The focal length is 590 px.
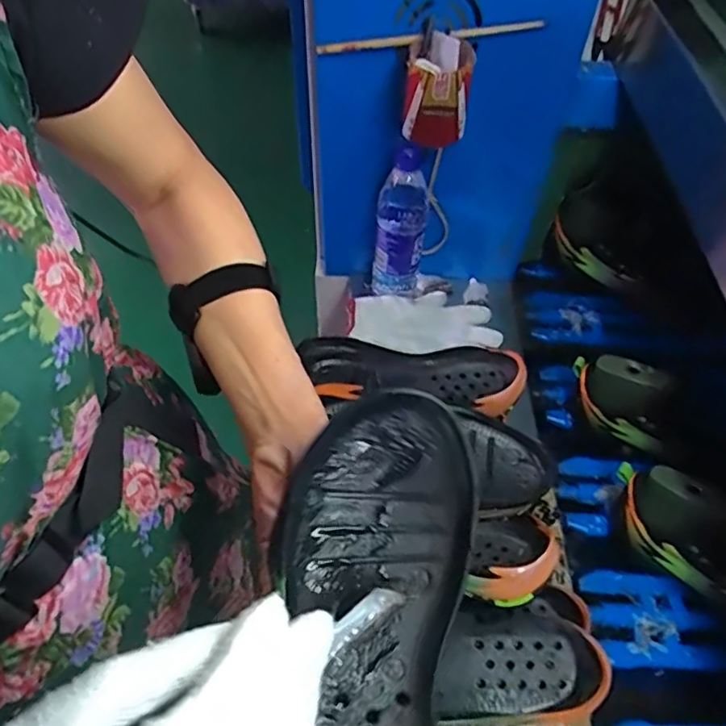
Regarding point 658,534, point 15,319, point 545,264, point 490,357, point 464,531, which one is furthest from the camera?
point 545,264

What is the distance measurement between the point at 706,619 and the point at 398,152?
0.593 meters

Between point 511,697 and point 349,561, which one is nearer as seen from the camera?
point 349,561

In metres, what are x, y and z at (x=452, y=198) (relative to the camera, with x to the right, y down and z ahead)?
(0.122, -0.222, 0.802)

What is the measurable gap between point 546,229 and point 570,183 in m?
0.071

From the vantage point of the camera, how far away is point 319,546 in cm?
29.9

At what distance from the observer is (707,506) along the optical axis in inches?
22.19

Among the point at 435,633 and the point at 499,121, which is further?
the point at 499,121

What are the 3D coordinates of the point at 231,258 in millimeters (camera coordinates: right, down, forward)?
(-92, -73, 415)

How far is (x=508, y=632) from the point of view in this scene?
0.507m

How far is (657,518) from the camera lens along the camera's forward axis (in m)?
0.595

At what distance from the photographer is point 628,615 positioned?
0.608 metres

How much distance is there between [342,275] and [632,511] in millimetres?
495

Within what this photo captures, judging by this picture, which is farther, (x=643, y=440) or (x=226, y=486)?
(x=643, y=440)

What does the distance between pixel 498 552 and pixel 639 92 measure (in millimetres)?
472

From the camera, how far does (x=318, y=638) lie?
0.247 m

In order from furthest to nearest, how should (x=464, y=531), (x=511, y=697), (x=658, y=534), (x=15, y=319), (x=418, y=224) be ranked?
(x=418, y=224) > (x=658, y=534) > (x=511, y=697) > (x=464, y=531) > (x=15, y=319)

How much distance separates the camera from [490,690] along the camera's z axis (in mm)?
488

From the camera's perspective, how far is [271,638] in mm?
234

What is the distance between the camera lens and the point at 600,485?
0.692 metres

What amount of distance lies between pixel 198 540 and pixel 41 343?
0.937ft

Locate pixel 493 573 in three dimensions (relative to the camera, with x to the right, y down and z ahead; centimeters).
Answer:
(11.3, 18.4, 51.6)

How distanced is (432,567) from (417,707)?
6.9 cm
